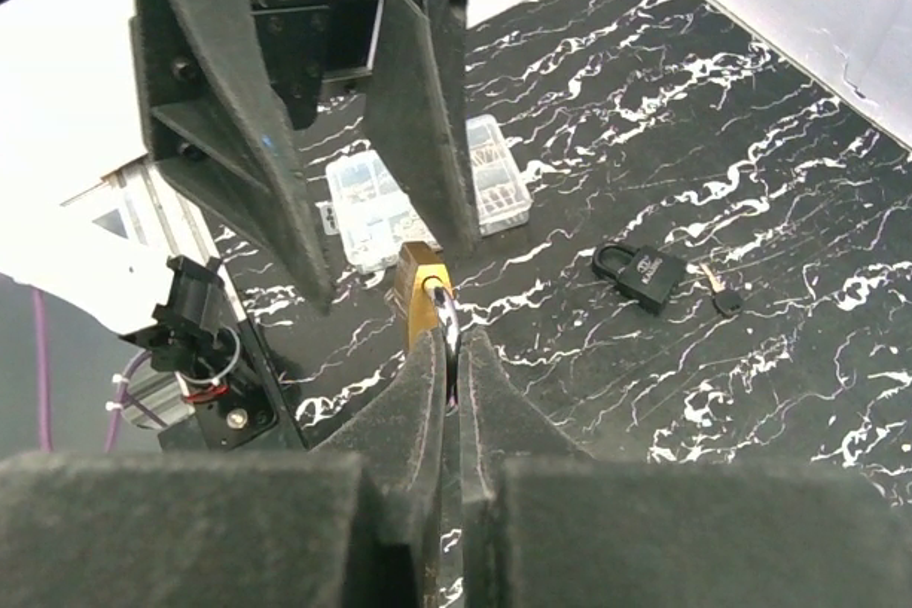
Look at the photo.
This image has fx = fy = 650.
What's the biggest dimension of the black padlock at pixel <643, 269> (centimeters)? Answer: 9 cm
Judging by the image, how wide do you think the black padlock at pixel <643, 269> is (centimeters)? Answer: 6 cm
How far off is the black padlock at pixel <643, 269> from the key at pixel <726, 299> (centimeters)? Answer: 9 cm
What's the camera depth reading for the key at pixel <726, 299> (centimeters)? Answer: 63 cm
